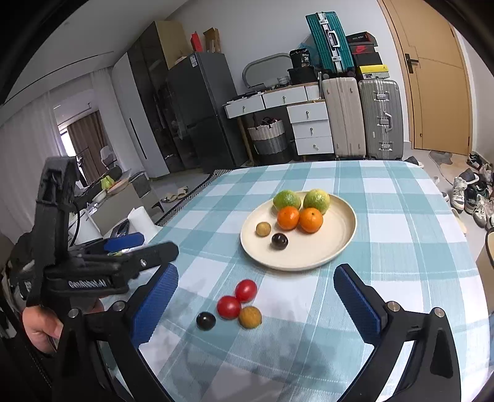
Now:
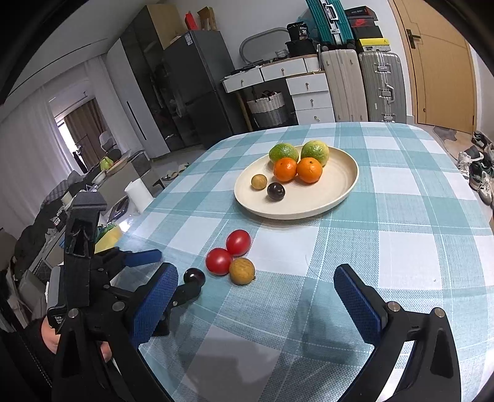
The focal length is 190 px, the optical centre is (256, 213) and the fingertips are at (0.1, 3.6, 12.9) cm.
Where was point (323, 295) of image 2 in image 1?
[321, 338]
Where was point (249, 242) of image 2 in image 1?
[255, 291]
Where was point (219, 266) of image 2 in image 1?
[230, 312]
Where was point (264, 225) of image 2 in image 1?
[269, 273]
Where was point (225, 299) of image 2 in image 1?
[235, 339]
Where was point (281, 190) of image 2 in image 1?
[284, 241]
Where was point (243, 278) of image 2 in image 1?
[251, 323]
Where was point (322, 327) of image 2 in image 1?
[319, 364]
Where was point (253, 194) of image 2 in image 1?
[258, 241]
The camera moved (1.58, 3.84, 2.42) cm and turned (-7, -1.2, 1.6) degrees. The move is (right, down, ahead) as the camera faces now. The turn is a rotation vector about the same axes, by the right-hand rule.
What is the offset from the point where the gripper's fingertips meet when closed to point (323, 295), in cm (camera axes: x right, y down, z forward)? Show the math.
In image 1: (321, 338)
Lens distortion: too large to triangulate
Depth by eye ≈ 16.0 cm
Right of the camera ≈ 6.4 cm
Down from the camera ≈ 7.7 cm
From the fingertips = (right, down, depth) - fingertips = (6.4, 7.7, 16.0) - (0.1, 3.6, 12.9) = (6.3, 4.1, 3.1) cm
Between the fingers? no
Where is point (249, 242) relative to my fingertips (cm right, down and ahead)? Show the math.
In image 1: (255, 291)
Lens distortion: too large to triangulate
Depth by eye ≈ 21.9 cm
Right of the camera = (x - centre x) * depth / focal length = (249 - 256) * 21.9 / 190 = -0.8 cm
Down from the camera = (y - centre y) * depth / focal length = (242 - 213) * 21.9 / 190 = 3.3 cm
From the fingertips = (right, down, depth) - fingertips = (-0.8, 3.3, 21.9) - (0.1, 3.6, 12.9) = (-0.9, -0.3, 9.0) cm
Between the fingers? no
